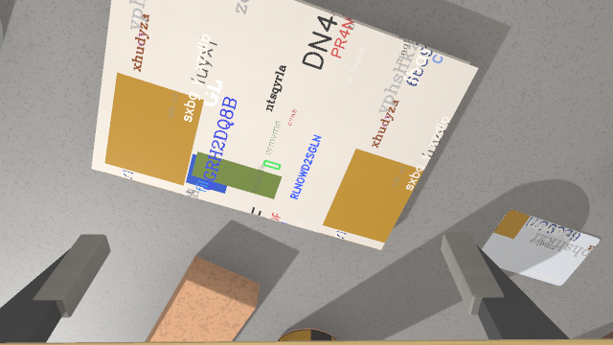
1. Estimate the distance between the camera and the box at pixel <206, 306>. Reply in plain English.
Around 33.9 cm.
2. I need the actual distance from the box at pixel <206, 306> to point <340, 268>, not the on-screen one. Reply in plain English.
Just about 11.4 cm.
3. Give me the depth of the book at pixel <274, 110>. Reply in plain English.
I'd say 27.7 cm.
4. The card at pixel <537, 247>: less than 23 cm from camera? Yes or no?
no
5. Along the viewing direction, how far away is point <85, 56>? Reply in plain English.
It's roughly 27.5 cm from the lens.
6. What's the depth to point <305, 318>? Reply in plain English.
Point <305, 318> sits about 38.7 cm away.
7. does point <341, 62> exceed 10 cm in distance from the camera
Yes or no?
yes
